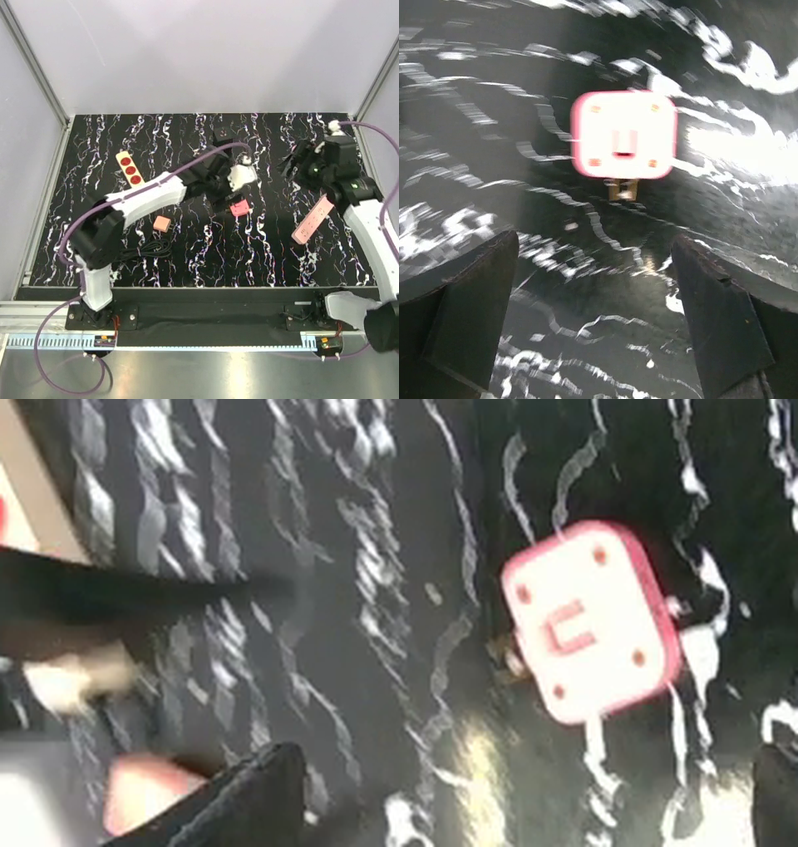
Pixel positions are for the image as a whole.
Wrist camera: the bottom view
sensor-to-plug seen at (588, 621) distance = 0.383 m
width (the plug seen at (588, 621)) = 0.060 m
